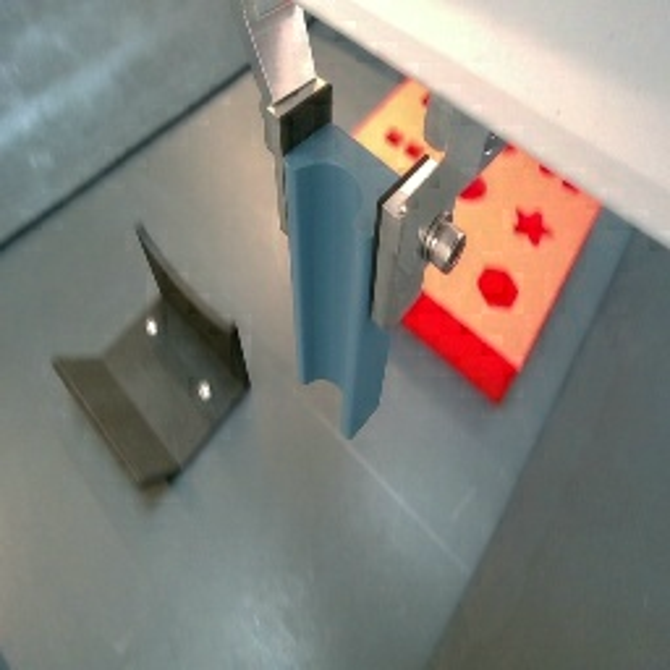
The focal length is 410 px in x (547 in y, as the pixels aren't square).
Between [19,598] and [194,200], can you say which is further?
[194,200]

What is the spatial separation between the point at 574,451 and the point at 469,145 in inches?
10.99

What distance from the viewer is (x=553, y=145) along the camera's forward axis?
6.7cm

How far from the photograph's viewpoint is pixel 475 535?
1.019ft

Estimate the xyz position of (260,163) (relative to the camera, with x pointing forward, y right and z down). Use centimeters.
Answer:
(48.8, -8.0, -15.4)

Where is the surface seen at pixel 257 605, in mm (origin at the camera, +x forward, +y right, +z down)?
(289, -50, 145)

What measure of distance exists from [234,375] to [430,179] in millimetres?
279

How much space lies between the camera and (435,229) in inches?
4.26

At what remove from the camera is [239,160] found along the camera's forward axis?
0.490 meters

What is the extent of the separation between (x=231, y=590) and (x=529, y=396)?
0.275m

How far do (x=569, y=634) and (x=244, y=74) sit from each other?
1.901ft

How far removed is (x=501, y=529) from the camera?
30.2 cm

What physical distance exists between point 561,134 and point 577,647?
0.241 m

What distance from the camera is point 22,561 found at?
0.301m

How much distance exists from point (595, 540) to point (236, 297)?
0.324 metres

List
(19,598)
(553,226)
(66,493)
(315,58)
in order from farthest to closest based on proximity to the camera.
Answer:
1. (315,58)
2. (553,226)
3. (66,493)
4. (19,598)

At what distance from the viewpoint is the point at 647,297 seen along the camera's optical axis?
365 millimetres

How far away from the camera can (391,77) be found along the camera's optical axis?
566 millimetres

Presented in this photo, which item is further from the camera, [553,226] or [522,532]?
[553,226]

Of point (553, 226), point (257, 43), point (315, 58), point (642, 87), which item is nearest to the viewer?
point (642, 87)

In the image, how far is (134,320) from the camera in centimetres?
38.4

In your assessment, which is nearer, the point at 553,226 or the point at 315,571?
the point at 315,571

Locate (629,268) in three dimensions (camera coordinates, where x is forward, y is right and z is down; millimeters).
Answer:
(409, 305, -51)
